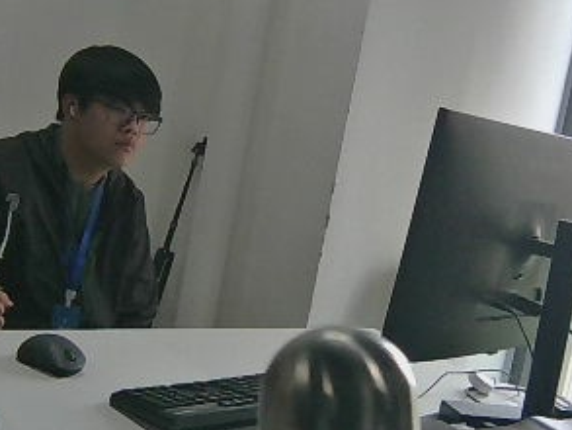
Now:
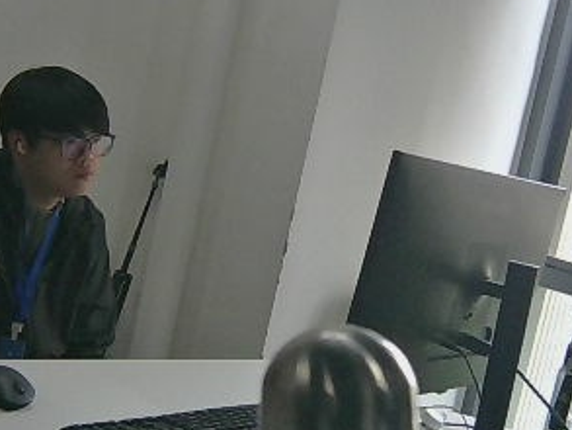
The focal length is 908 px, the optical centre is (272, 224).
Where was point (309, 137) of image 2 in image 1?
[348, 109]
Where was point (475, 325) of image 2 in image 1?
[525, 285]
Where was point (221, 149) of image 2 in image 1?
[260, 124]
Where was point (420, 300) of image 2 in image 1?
[470, 258]
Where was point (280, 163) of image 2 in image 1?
[319, 136]
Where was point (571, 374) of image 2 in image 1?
out of view
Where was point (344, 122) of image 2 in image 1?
[383, 93]
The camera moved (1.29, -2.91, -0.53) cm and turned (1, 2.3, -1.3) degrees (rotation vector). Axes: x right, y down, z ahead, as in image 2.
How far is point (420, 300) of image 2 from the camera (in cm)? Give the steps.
Same point in image 1: (470, 258)
Lens distortion: small
Without the rotation = (470, 258) rotated by (-1, -2.3, 1.3) degrees = (431, 278)
Shift in y = 278 - 300 = -22 px
Pixels from centre = 278 - 224 = 54 px
Depth = (focal length * move down - pixels from centre * move ahead) / shift = (908 * (-2.91) - 54 * (-0.53)) / (-22) = (-2642.28 - (-28.62)) / (-22) = -2613.66 / (-22) = 118.8 cm
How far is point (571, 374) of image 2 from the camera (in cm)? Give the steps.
Same point in image 1: out of view, so can't triangulate
Depth: about 136.7 cm
